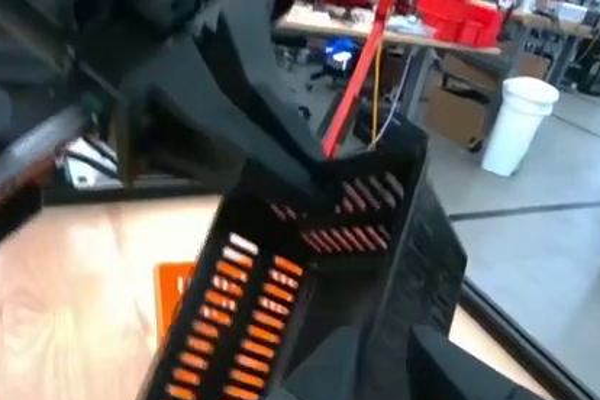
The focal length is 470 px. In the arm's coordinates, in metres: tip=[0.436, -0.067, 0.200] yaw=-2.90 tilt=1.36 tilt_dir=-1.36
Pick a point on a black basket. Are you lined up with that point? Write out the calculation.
Black basket: pixel (302, 274)
Spot straight below the gripper: below the image
Error right in the image ≈ -0.019 m
Error up in the image ≈ 0.087 m
Image right, in the arm's axes = (cos(yaw), sin(yaw)) = (cos(-2.90), sin(-2.90)) = (-0.971, -0.239)
Image up, in the arm's axes = (-sin(yaw), cos(yaw)) = (0.239, -0.971)
Move = error right * image right + error up * image up = -0.019 * (-0.971, -0.239) + 0.087 * (0.239, -0.971) = (0.039, -0.080) m
Goal = tip + move = (0.436, -0.067) + (0.039, -0.080) = (0.475, -0.147) m
Distance to move = sqrt(0.039^2 + (-0.080)^2) = 0.089 m
Lined up (within 0.02 m)? 0.089 >= 0.02, so no
